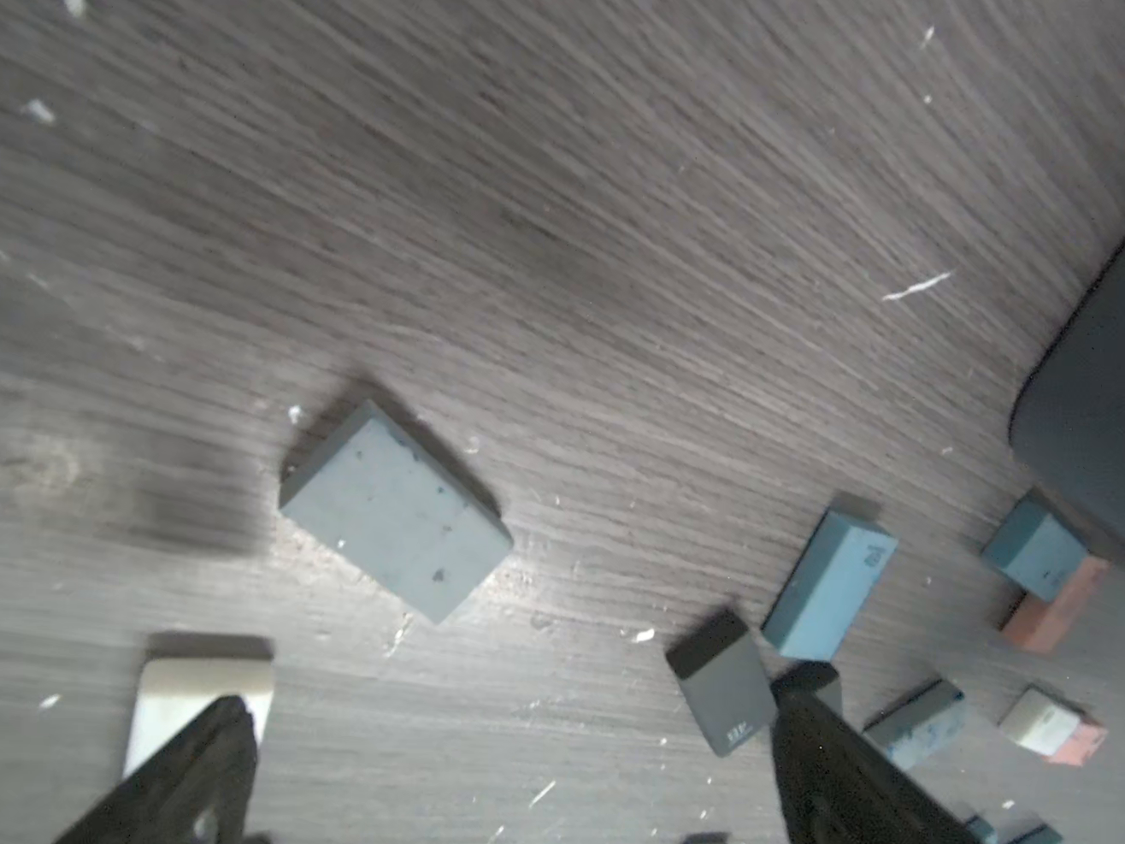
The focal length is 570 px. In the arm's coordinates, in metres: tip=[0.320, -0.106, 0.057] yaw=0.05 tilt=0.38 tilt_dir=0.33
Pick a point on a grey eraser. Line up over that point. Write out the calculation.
Grey eraser: pixel (396, 510)
Spot straight below the gripper: (447, 603)
Error right in the image ≈ -0.010 m
Error up in the image ≈ 0.024 m
Image right, in the arm's axes = (cos(yaw), sin(yaw)) = (cos(0.05), sin(0.05)) = (0.999, 0.050)
Image up, in the arm's axes = (-sin(yaw), cos(yaw)) = (-0.050, 0.999)
Move = error right × image right + error up × image up = -0.010 × (0.999, 0.050) + 0.024 × (-0.050, 0.999) = (-0.011, 0.023) m
Target = tip + move = (0.320, -0.106) + (-0.011, 0.023) = (0.309, -0.083) m
Distance to move = √((-0.011)² + 0.023²) = 0.025 m
Lined up already (within 0.02 m)? 0.025 ≥ 0.02, so no
